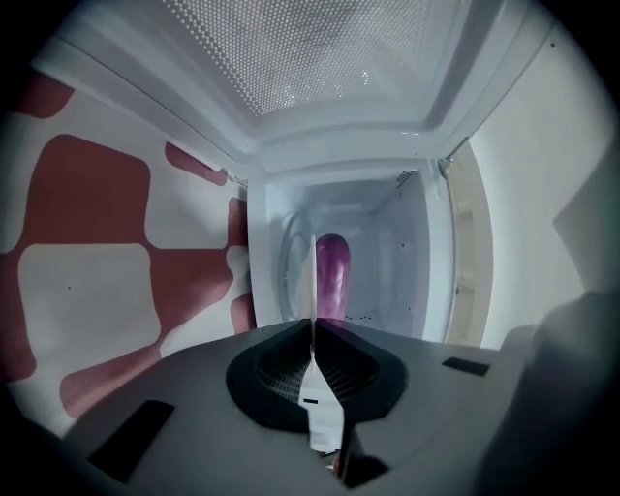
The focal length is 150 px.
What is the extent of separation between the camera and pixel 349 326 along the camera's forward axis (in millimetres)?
90

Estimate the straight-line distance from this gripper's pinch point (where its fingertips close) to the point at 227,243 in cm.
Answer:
12.4

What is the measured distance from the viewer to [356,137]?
104mm

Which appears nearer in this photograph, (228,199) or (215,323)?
(215,323)

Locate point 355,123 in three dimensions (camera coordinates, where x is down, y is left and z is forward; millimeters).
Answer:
(-95, -35, 91)

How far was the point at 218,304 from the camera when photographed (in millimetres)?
131

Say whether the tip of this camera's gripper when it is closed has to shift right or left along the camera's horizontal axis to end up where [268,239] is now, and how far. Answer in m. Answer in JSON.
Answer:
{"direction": "left", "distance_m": 0.056}

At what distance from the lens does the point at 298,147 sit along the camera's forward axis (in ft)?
0.39

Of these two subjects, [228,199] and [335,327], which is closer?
[335,327]

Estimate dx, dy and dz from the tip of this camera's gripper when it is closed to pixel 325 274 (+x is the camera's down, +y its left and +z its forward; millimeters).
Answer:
(-27, -6, 25)

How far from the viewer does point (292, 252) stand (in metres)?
0.20

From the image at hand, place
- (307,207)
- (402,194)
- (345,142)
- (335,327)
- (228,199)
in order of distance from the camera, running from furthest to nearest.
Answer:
(307,207) > (402,194) > (228,199) > (345,142) > (335,327)

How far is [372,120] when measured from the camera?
8.6 centimetres

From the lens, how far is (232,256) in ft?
0.53

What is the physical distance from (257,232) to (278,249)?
0.03 metres

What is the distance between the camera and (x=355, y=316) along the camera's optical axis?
0.36 meters

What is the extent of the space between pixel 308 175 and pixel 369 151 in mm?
70

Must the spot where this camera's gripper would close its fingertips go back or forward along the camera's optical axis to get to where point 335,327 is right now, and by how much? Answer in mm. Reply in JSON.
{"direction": "back", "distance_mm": 20}

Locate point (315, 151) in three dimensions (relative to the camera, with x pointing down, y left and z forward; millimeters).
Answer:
(-89, -5, 123)

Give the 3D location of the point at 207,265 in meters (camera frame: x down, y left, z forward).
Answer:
(0.019, 0.099, 0.124)

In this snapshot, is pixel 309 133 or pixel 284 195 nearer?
pixel 309 133

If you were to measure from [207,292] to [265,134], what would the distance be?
0.496 ft

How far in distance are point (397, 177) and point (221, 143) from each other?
18.6cm

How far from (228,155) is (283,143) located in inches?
2.14

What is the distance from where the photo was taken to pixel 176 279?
0.300 feet

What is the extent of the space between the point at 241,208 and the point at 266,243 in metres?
0.06

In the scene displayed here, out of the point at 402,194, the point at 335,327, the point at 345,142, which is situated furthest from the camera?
the point at 402,194
